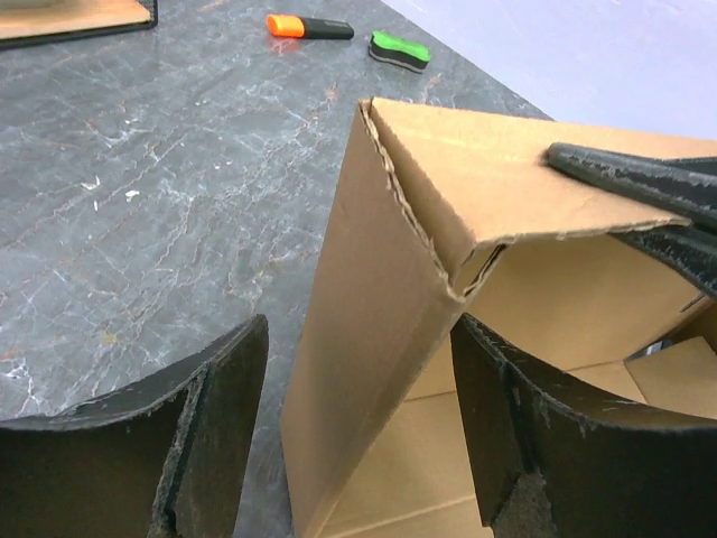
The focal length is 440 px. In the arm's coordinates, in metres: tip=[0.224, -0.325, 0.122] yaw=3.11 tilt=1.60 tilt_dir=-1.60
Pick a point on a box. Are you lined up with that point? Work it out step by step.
Box: at (452, 221)
Spot straight below the gripper: (360, 325)
Error right in the image ≈ -0.007 m, ignoring height (the point only appears right of the landing spot because of the viewpoint)
Error up in the image ≈ -0.028 m, ignoring height (the point only appears above the landing spot because of the viewpoint)
Image right, in the arm's axes = (cos(yaw), sin(yaw)) = (cos(3.11), sin(3.11)) = (-1.000, 0.032)
Image up, in the arm's axes = (-sin(yaw), cos(yaw)) = (-0.032, -1.000)
Move = error right × image right + error up × image up = -0.007 × (-1.000, 0.032) + (-0.028) × (-0.032, -1.000) = (0.008, 0.028) m
Goal = tip + move = (0.224, -0.325) + (0.008, 0.028) = (0.232, -0.297) m
Length of the move = √(0.008² + 0.028²) = 0.029 m
Lined up (within 0.02 m)? 0.029 ≥ 0.02, so no
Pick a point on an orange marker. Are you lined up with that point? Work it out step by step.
Orange marker: at (282, 25)
Spot straight below the gripper: (360, 325)
Error right in the image ≈ -0.064 m
Error up in the image ≈ 0.417 m
Image right, in the arm's axes = (cos(yaw), sin(yaw)) = (cos(3.11), sin(3.11)) = (-1.000, 0.032)
Image up, in the arm's axes = (-sin(yaw), cos(yaw)) = (-0.032, -1.000)
Move = error right × image right + error up × image up = -0.064 × (-1.000, 0.032) + 0.417 × (-0.032, -1.000) = (0.051, -0.419) m
Goal = tip + move = (0.224, -0.325) + (0.051, -0.419) = (0.275, -0.744) m
Length of the move = √(0.051² + (-0.419)²) = 0.422 m
Lined up (within 0.02 m)? 0.422 ≥ 0.02, so no
